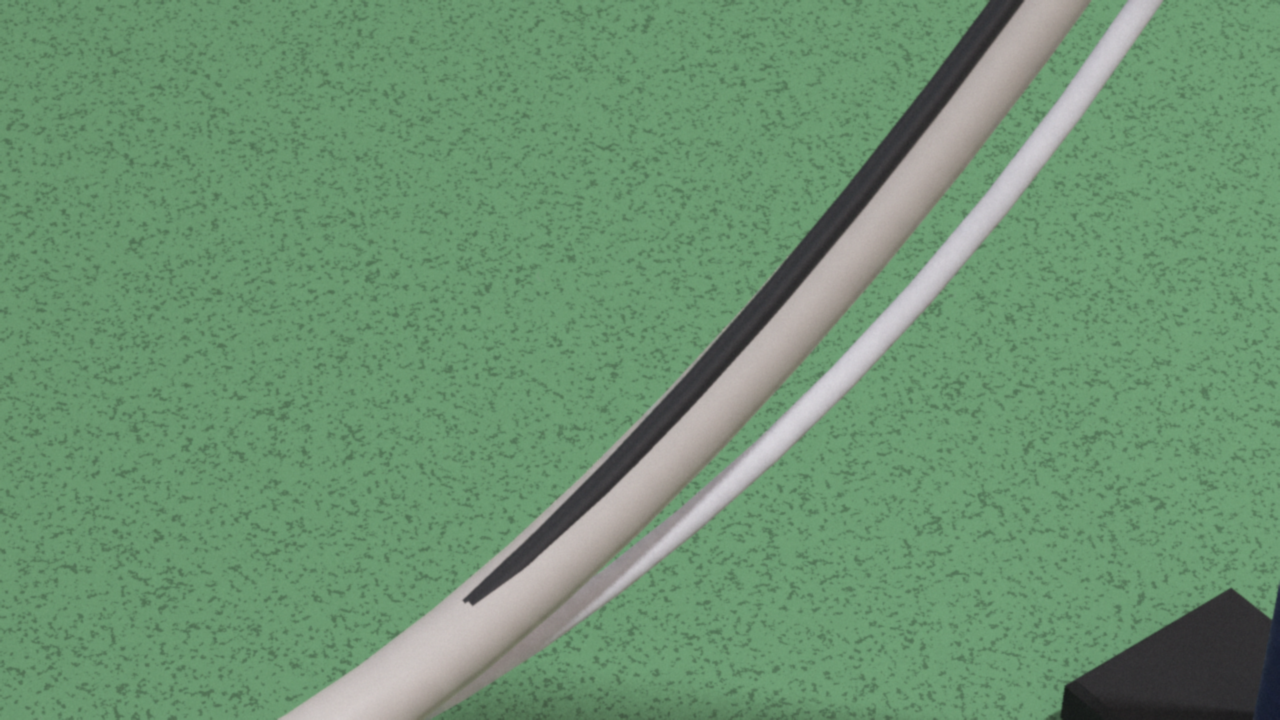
- I want to know how far the spot at pixel (1057, 450) is from the camera. In meters, please.
- Roughly 0.918 m.
- The spot at pixel (316, 705) — depth in meters?
- Roughly 0.580 m.
- I'm checking: the spot at pixel (489, 304) further than 2 m from the camera?
- No.
